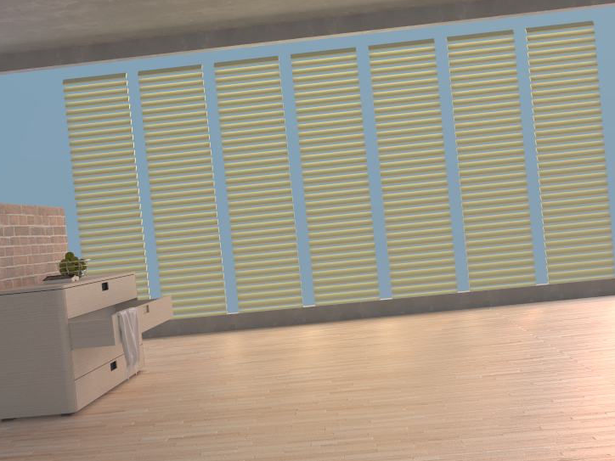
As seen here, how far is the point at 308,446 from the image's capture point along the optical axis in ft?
8.56

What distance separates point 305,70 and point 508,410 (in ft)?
13.2

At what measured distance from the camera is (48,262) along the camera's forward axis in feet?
14.7

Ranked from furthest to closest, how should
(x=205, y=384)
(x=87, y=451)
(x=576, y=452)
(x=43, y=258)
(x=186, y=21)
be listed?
(x=186, y=21) → (x=43, y=258) → (x=205, y=384) → (x=87, y=451) → (x=576, y=452)

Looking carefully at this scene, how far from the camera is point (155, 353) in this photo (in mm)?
5330

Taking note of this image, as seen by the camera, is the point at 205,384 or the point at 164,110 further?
the point at 164,110

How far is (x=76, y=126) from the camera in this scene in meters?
6.36

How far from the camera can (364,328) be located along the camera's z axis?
217 inches

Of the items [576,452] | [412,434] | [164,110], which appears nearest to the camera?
[576,452]

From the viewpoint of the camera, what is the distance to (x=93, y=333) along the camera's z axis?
3517 mm

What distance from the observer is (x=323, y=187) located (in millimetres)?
6226

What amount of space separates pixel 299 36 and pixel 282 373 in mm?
3193

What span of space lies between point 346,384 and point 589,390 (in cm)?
113

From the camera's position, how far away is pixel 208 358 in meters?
4.85

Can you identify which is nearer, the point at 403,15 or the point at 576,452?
the point at 576,452

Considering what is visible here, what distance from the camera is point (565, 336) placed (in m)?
4.32

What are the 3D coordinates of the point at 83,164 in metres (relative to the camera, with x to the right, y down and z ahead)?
(-1.87, -0.55, 6.36)

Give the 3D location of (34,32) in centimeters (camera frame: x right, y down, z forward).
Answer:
(-208, -151, 583)

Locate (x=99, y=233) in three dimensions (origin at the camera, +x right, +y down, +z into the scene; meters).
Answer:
(-1.74, 0.02, 6.35)

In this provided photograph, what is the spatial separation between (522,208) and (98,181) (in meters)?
3.51

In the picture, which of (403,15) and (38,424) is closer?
(38,424)

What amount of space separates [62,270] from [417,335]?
2258 mm

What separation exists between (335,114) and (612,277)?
2.61m
